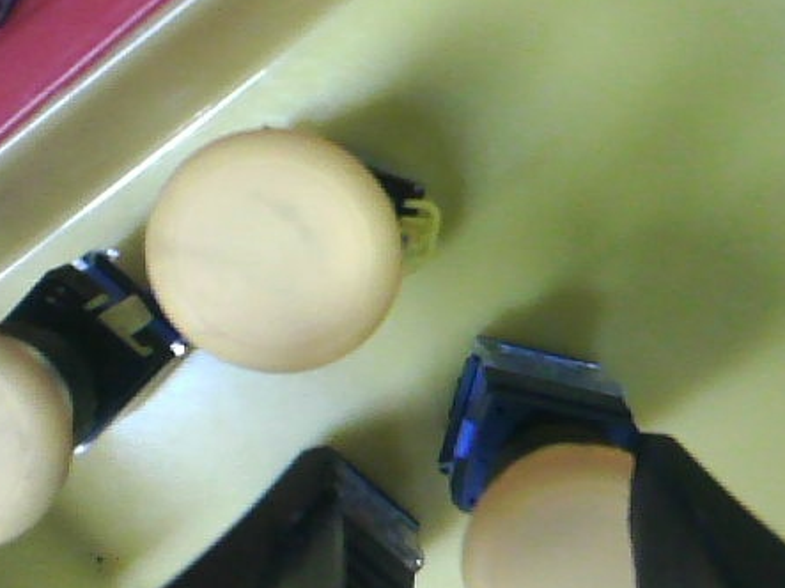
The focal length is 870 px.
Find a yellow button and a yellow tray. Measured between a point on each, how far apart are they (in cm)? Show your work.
Yellow button: pixel (272, 239), depth ~ 13.2 cm
Yellow tray: pixel (722, 119), depth ~ 20.5 cm
Gap across the image ~ 9.3 cm
Depth gap = 20.5 - 13.2 = 7.3 cm
Distance = sqrt(gap across the image**2 + depth gap**2) = sqrt(9.3**2 + 7.3**2) = 11.8 cm
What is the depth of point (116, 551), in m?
0.218
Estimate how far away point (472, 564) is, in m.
0.147
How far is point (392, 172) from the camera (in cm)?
20.5
